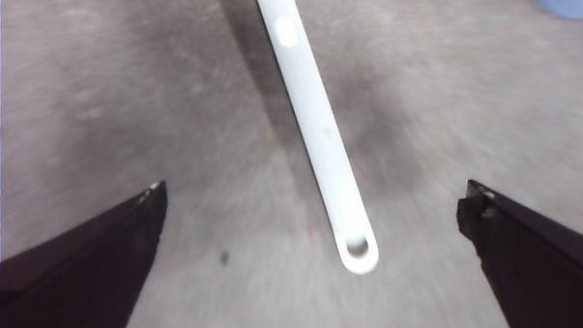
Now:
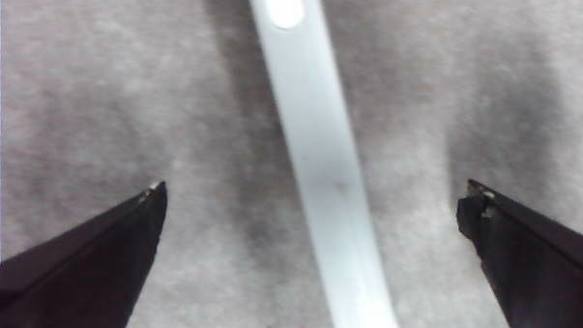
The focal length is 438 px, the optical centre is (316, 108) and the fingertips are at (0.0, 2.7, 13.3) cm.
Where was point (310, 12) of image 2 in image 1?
[301, 38]
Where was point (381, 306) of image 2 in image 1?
[357, 205]
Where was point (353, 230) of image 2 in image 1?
[337, 159]
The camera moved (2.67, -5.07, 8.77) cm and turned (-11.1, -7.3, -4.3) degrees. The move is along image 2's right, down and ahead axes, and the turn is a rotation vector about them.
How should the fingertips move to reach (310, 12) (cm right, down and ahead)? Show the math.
In image 1: (301, 38)
Lens distortion: small
Without the rotation = (301, 38) rotated by (11.1, 7.3, 4.3) degrees = (367, -52)
Shift in y = -52 - 12 = -64 px
Pixels from centre = -52 - 108 = -160 px
Depth = (focal length * move down - pixels from centre * move ahead) / shift = (438 * (-5.07) - (-160) * 8.77) / (-64) = (-2220.66 - (-1403.2)) / (-64) = -817.46 / (-64) = 12.8 cm
Right of the camera = (x - centre x) * depth / focal length = (310 - 316) * 12.8 / 438 = -0.2 cm
Down from the camera = (y - centre y) * depth / focal length = (12 - 108) * 12.8 / 438 = -2.8 cm
Offset = (right, down, depth) - fingertips = (-0.2, -2.8, 12.8) - (0.0, 2.7, 13.3) = (-0.2, -5.5, -0.5) cm
Would closing now pinch that exact spot? no
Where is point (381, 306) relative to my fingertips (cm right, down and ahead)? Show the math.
In image 1: (357, 205)
Lens distortion: small
Without the rotation = (357, 205) rotated by (11.1, 7.3, 4.3) degrees = (408, 124)
Shift in y = 124 - 306 = -182 px
Pixels from centre = 124 - 108 = 16 px
Depth = (focal length * move down - pixels from centre * move ahead) / shift = (438 * (-5.07) - 16 * 8.77) / (-182) = (-2220.66 - 140.32) / (-182) = -2360.98 / (-182) = 13.0 cm
Right of the camera = (x - centre x) * depth / focal length = (381 - 316) * 13.0 / 438 = 1.9 cm
Down from the camera = (y - centre y) * depth / focal length = (306 - 108) * 13.0 / 438 = 5.9 cm
Offset = (right, down, depth) - fingertips = (1.9, 5.9, 13.0) - (0.0, 2.7, 13.3) = (1.9, 3.2, -0.3) cm
Would closing now pinch that exact spot? no
